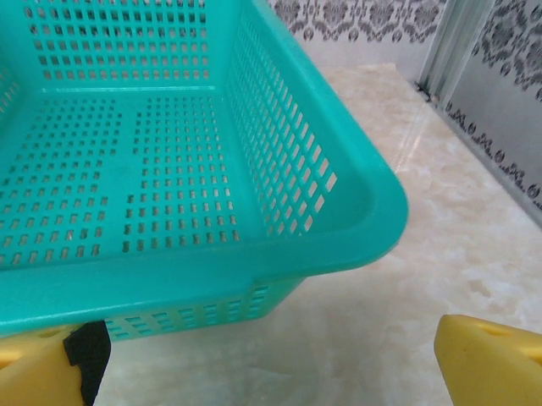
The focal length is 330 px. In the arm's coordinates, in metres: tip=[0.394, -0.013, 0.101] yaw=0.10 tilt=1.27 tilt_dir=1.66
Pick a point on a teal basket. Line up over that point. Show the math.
Teal basket: pixel (189, 173)
Where the gripper would land: below the image
Gap right in the image ≈ -0.063 m
Gap up in the image ≈ 0.172 m
Image right, in the arm's axes = (cos(yaw), sin(yaw)) = (cos(0.10), sin(0.10)) = (0.995, 0.100)
Image up, in the arm's axes = (-sin(yaw), cos(yaw)) = (-0.100, 0.995)
Move = gap right * image right + gap up * image up = -0.063 * (0.995, 0.100) + 0.172 * (-0.100, 0.995) = (-0.080, 0.165) m
New position = tip + move = (0.394, -0.013) + (-0.080, 0.165) = (0.314, 0.152) m
Length of the move = sqrt((-0.080)^2 + 0.165^2) = 0.183 m
Lined up before moving (within 0.02 m)? 0.183 >= 0.02, so no
